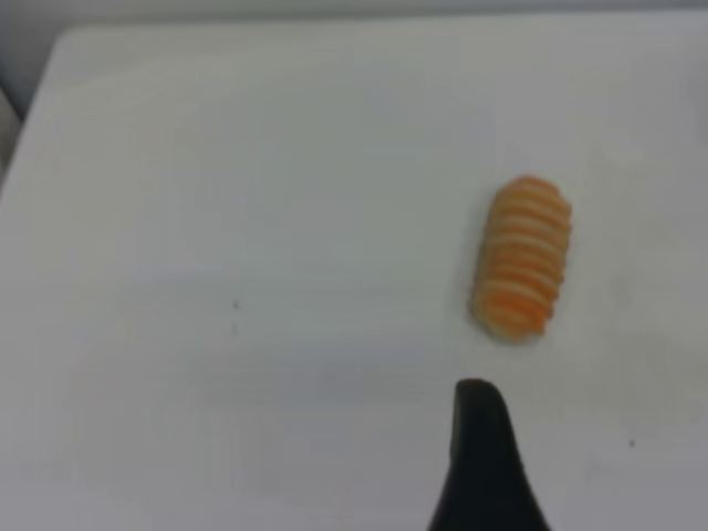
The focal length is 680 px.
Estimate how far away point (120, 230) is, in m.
0.56
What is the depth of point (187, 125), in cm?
62.8
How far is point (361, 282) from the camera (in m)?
0.53
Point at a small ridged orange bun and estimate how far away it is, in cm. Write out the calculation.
Location: (527, 235)
Edge pixels: (482, 250), (565, 268)
Span in the image = √((565 − 482)² + (268 − 250)²) = 85 px
True span ≈ 6.2 cm
Distance from the camera = focal length × true span / span in the image = 680 × 6.2 / 85 = 49.6 cm
